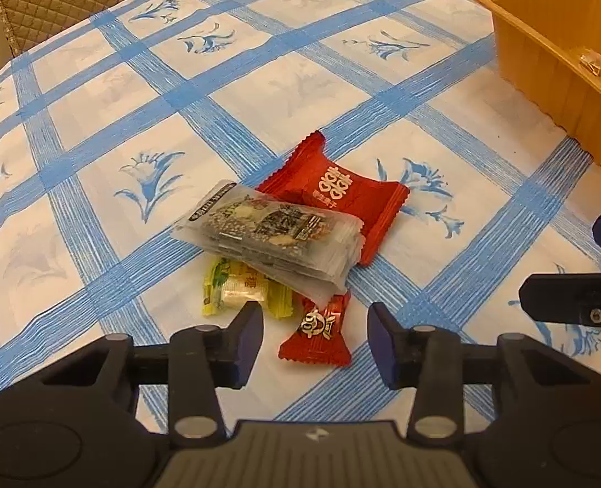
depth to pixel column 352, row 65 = 30.0 cm
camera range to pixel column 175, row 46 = 33.7 cm
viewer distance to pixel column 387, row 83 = 28.5 cm
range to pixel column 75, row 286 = 20.9 cm
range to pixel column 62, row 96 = 31.2 cm
